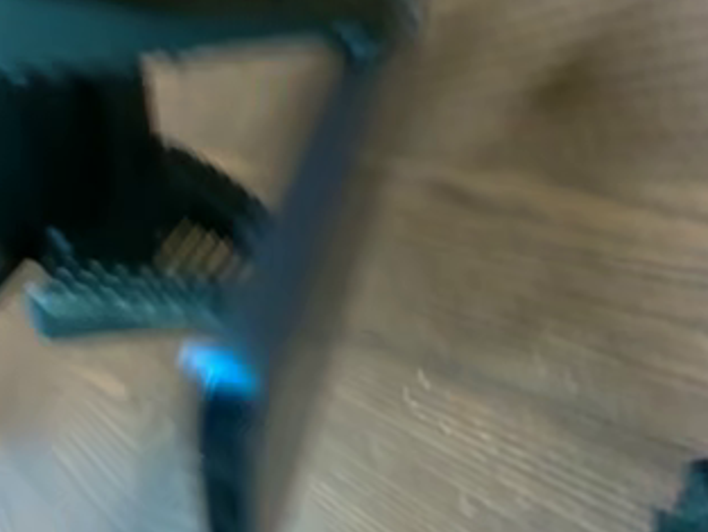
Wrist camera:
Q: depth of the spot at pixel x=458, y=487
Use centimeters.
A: about 26.9 cm
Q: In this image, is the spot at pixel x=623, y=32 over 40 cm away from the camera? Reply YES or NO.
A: NO
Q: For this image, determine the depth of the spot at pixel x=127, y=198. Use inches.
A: about 8.1 in
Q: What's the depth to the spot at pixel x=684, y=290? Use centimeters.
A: about 21.7 cm
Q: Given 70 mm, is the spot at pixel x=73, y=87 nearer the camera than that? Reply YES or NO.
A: NO
